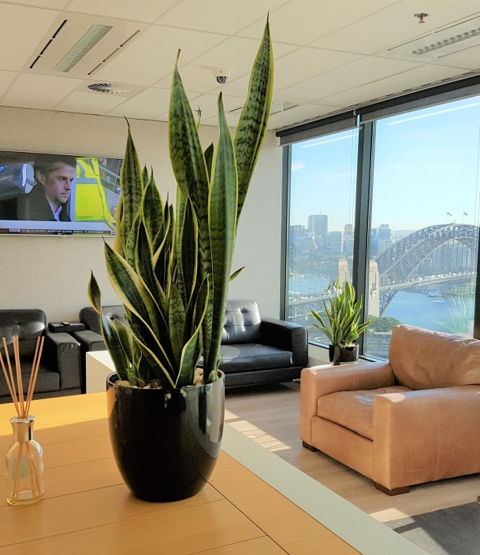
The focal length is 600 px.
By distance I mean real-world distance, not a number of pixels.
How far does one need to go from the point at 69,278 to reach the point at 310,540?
5018 mm

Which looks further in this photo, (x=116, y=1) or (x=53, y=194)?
(x=53, y=194)

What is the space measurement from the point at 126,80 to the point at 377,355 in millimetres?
3062

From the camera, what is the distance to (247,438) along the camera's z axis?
136cm

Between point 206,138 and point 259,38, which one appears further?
point 206,138

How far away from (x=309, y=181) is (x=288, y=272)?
1.03 meters

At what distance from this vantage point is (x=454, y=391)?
3.35 metres

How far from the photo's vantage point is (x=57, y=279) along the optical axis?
5547 millimetres

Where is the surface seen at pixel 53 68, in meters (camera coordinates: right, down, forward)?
(-1.22, -1.37, 3.95)

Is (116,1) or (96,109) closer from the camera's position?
(116,1)

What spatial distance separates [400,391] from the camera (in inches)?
151

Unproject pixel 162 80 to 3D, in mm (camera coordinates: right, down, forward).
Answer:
(-545, -1390, 4262)

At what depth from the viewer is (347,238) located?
564 centimetres

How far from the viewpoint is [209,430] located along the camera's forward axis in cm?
100

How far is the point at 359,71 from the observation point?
4035 millimetres

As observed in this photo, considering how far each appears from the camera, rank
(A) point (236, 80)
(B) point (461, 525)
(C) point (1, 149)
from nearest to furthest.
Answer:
(B) point (461, 525) < (A) point (236, 80) < (C) point (1, 149)

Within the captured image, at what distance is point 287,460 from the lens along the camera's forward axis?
368 centimetres

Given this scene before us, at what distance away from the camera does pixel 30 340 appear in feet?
16.7

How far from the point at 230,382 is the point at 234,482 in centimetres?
415

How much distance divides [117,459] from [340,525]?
37 cm

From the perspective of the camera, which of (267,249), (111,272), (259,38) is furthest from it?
(267,249)

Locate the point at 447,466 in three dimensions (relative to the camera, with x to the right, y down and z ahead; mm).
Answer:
(1129, 1031, 3291)

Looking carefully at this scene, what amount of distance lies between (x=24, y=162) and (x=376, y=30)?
3347 millimetres
